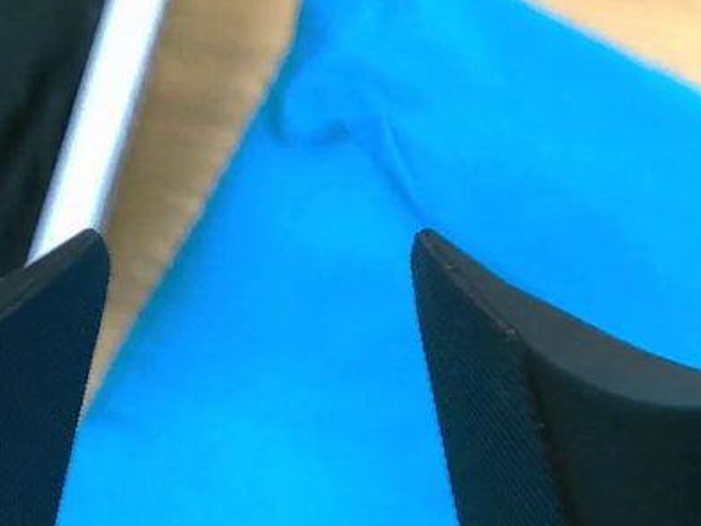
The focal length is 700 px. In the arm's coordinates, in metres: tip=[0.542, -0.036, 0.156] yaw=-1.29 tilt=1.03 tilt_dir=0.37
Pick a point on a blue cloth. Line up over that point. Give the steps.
Blue cloth: pixel (257, 442)
Where the gripper would land: (322, 247)
Gap right in the picture ≈ -0.028 m
Gap up in the picture ≈ -0.077 m
Picture right, in the arm's axes = (cos(yaw), sin(yaw)) = (cos(-1.29), sin(-1.29)) = (0.277, -0.961)
Picture up, in the arm's axes = (-sin(yaw), cos(yaw)) = (0.961, 0.277)
Move = gap right × picture right + gap up × picture up = -0.028 × (0.277, -0.961) + (-0.077) × (0.961, 0.277) = (-0.082, 0.006) m
New position = tip + move = (0.542, -0.036) + (-0.082, 0.006) = (0.460, -0.030) m
Distance to move = √((-0.082)² + 0.006²) = 0.082 m
Lined up to begin with (within 0.02 m)? 0.082 ≥ 0.02, so no
